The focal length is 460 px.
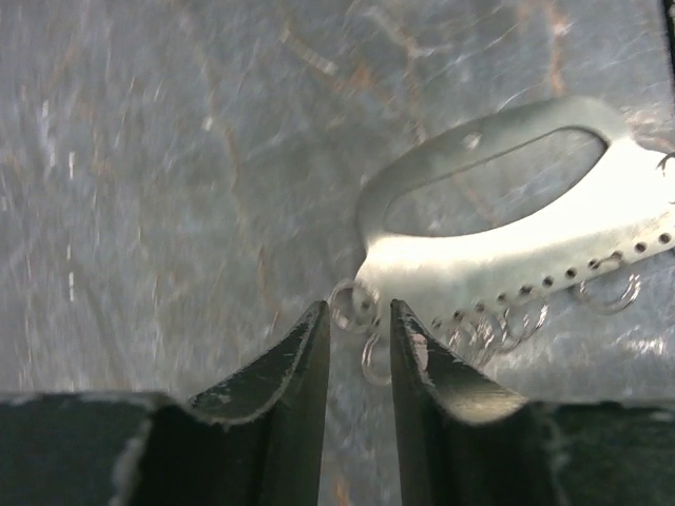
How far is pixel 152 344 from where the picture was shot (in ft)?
0.734

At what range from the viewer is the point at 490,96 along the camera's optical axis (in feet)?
0.659

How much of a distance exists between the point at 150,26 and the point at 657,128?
0.244 metres

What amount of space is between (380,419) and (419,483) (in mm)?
123

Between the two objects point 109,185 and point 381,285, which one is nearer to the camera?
point 381,285

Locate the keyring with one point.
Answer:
[501, 264]

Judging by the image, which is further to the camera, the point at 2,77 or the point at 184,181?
the point at 2,77

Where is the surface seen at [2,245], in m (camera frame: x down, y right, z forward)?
(-0.004, -0.171, 0.242)

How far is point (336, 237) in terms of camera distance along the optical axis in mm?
210

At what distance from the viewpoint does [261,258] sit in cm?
21.6

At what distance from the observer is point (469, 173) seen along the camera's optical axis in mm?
201

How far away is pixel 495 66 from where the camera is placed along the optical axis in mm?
201

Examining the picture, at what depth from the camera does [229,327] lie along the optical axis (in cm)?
21.7

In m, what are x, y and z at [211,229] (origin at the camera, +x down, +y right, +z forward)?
(-0.011, -0.060, 0.222)

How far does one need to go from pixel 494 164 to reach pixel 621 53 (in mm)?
74

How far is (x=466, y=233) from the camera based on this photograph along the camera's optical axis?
0.199 metres

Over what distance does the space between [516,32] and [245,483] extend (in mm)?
214

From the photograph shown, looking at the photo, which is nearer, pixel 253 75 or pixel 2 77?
pixel 253 75
